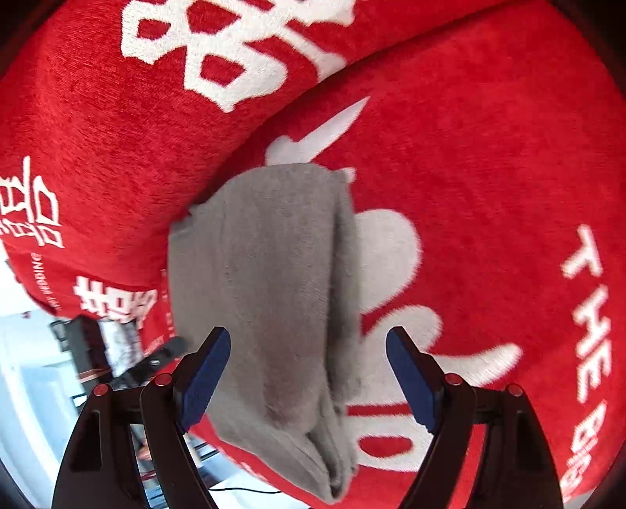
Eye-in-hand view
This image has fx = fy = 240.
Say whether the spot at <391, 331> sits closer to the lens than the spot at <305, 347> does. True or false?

true

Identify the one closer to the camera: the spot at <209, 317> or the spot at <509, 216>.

The spot at <509, 216>, by the look of it.

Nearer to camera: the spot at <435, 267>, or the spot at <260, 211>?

The spot at <435, 267>, by the look of it.

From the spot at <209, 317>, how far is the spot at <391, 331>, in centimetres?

Around 16.0 cm, point to point.

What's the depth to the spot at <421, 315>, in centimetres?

Roughly 12.9 cm.

